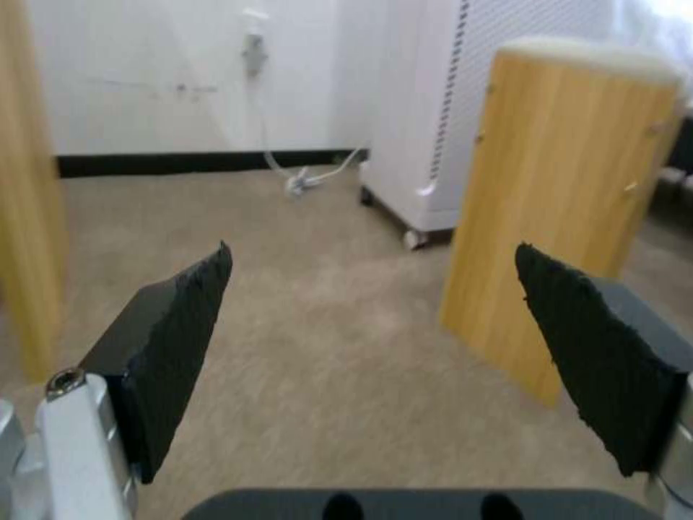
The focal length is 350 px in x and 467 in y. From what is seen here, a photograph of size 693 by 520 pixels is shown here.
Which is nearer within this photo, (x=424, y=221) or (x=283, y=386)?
(x=283, y=386)

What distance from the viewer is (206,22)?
1.003 metres

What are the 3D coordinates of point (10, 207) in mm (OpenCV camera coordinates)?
(-394, -45, 403)

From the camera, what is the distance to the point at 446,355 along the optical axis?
65.3 centimetres

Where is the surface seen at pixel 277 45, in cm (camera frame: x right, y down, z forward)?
(-22.9, -51.6, 111.9)

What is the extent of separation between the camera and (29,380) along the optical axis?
1.546ft

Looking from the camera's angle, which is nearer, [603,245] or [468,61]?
[603,245]

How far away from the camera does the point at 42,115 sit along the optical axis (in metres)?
0.652

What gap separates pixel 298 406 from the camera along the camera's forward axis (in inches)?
20.39

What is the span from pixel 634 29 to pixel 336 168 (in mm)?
1296

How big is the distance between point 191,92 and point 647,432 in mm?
1177

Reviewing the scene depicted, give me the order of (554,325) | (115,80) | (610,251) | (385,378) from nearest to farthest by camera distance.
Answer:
1. (554,325)
2. (610,251)
3. (385,378)
4. (115,80)

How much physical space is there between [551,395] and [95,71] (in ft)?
3.924

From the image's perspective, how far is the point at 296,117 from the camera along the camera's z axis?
1230mm

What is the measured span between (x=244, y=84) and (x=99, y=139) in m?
0.424

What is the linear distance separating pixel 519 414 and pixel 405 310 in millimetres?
256

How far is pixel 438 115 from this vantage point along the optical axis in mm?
806

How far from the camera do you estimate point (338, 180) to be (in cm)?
125.5

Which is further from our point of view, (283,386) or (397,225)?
(397,225)

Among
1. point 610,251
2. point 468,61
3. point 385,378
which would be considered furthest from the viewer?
point 468,61

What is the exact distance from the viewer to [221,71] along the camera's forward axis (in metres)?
1.063

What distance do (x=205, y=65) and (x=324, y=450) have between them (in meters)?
0.931

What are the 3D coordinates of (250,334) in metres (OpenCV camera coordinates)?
(-0.173, 0.098, 0.612)
